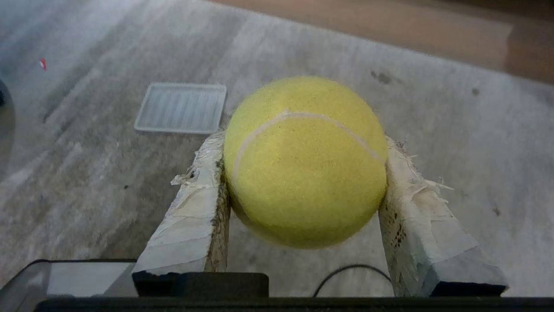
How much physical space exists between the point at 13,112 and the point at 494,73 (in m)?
1.607

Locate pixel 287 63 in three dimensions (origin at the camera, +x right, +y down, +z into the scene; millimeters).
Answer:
(35, -335, 971)

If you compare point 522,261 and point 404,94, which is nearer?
point 522,261

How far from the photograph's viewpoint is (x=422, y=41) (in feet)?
3.212

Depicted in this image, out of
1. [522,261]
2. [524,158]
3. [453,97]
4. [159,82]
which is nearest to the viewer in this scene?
[522,261]

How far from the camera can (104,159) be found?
0.846 meters

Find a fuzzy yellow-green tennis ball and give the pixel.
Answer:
(305, 173)

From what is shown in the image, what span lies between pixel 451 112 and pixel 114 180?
40.17 inches

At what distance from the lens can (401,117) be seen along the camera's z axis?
843mm

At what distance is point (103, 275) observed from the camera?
1.496 ft

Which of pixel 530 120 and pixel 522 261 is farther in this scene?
pixel 530 120

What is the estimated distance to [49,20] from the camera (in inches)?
45.27

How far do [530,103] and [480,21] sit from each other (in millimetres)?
368

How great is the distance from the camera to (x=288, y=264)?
678mm

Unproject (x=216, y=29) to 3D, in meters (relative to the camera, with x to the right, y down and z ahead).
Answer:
(-0.234, -0.501, 1.068)

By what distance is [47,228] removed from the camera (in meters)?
0.762

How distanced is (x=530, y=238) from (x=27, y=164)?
4.641 feet

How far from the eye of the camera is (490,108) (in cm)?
83.9
